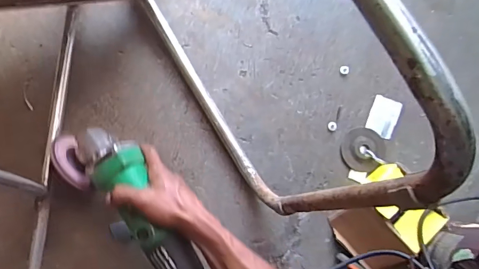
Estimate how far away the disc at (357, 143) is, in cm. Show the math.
Edges: (339, 150), (386, 150)
Real size ≈ 7.9 cm
Size in pixels = 386 - 339 = 47 px
Focal length ≈ 390 px
Depth = focal length * real size / size in pixels = 390 * 7.9 / 47 = 65.6 cm
